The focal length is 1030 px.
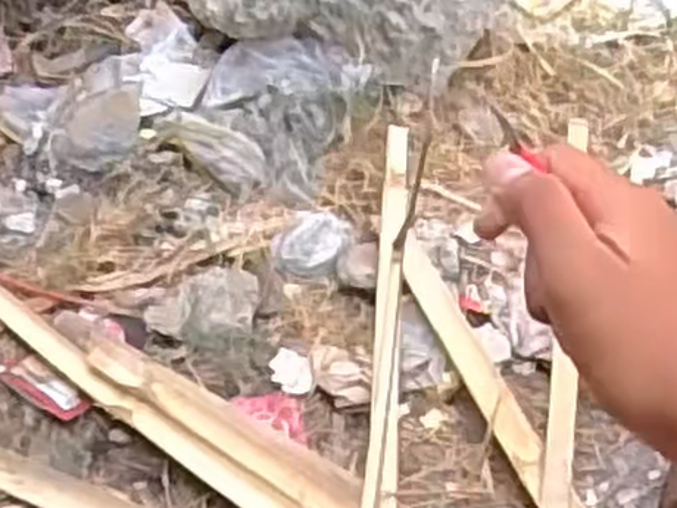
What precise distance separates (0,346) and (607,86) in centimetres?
65.5

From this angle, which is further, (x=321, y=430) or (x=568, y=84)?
(x=568, y=84)

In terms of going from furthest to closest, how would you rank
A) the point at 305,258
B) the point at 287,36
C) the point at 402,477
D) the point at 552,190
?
the point at 287,36 → the point at 305,258 → the point at 402,477 → the point at 552,190

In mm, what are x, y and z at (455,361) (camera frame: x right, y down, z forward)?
(99, 90, 874)

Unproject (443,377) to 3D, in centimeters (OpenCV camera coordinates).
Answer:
(8.9, 10.4, 88.0)

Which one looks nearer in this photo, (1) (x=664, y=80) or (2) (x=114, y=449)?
(2) (x=114, y=449)

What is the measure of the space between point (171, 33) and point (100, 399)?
44.9 cm

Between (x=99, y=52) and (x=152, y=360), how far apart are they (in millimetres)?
404

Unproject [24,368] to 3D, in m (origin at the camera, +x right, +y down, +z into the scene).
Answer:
(-0.270, 0.098, 0.898)

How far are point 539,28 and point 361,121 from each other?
0.823 ft

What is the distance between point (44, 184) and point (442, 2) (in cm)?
43.6

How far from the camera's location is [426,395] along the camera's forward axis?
88.4 cm

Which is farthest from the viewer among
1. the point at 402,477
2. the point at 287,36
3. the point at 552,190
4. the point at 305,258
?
the point at 287,36

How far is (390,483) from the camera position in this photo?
0.795 meters

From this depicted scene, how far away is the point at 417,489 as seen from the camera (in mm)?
833

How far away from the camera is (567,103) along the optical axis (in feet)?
3.516

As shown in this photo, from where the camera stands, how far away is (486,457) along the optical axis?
84.5 cm

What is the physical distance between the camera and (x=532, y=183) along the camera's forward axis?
364 mm

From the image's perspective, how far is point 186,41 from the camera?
1.124 m

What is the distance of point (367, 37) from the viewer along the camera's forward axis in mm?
1022

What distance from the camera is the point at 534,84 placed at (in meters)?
1.090

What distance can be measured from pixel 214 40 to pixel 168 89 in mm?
79

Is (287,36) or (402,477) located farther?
(287,36)
